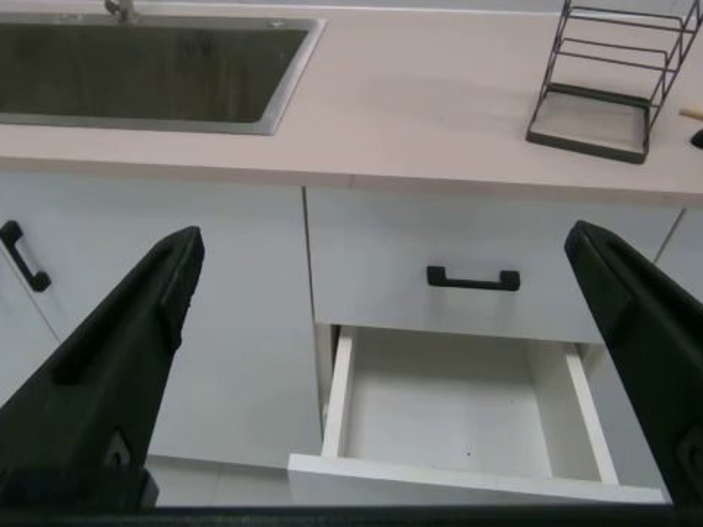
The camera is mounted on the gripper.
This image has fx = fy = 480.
The estimated distance from the open drawer at (459, 425) to the surface at (233, 324) is 36.1 centimeters.
The estimated distance from the surface at (501, 24) to the surface at (300, 328) is 63.1 centimeters.
The estimated distance from the surface at (589, 337) to the surface at (601, 359) is 4.8 centimeters.
